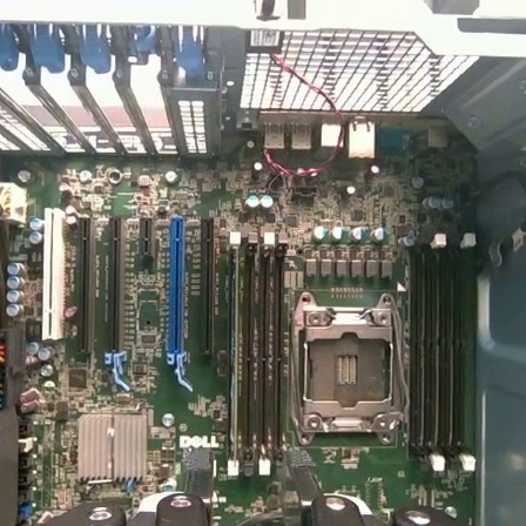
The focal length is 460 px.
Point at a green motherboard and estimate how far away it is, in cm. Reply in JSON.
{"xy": [195, 263], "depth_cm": 31.9}
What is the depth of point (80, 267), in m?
0.309
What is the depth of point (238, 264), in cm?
31.7
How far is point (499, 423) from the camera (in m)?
0.297
